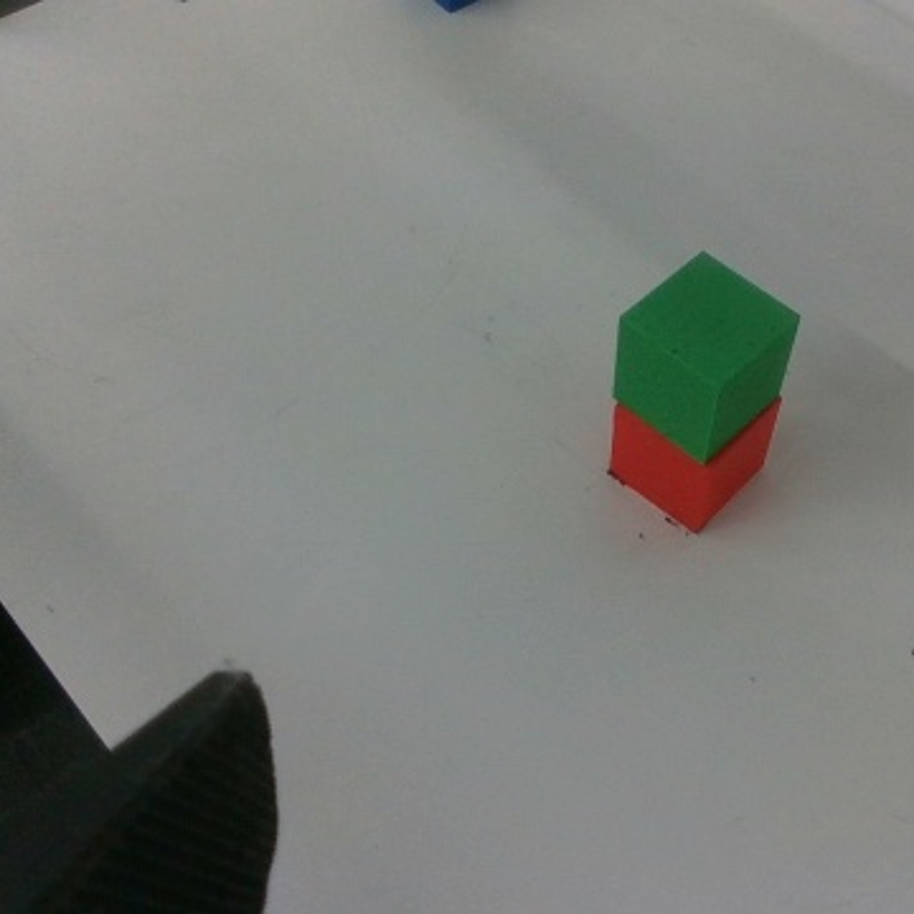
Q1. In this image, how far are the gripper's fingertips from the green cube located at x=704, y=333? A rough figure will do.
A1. The fingertips are 0.33 metres from the green cube located at x=704, y=333.

